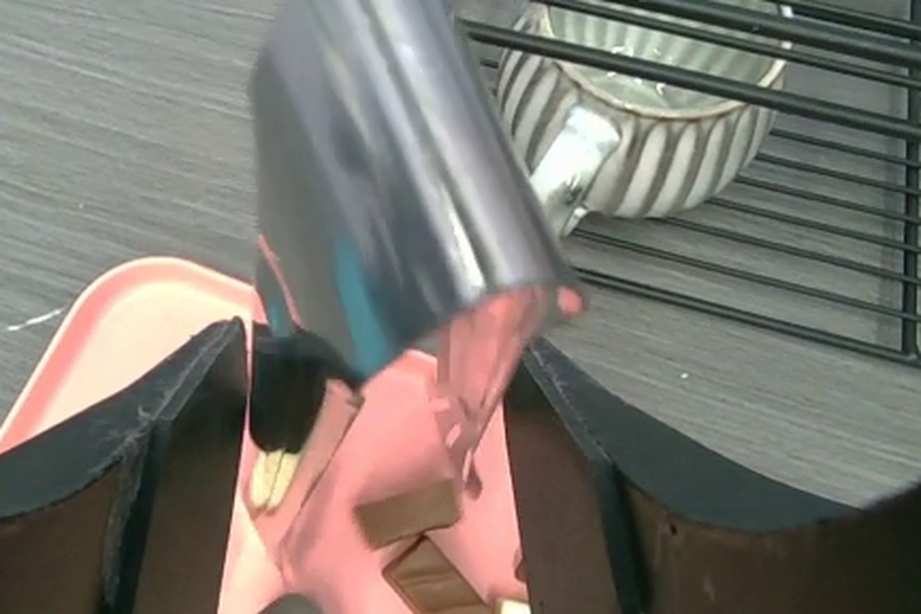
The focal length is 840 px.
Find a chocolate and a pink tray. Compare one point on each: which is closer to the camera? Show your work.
Chocolate: at (450, 608), depth ≈ 27.3 cm
Pink tray: at (152, 303), depth ≈ 32.8 cm
Compare the depths: 27.3 < 32.8
Answer: chocolate
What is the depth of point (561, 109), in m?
0.275
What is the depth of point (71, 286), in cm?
33.5
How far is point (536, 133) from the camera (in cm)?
28.9
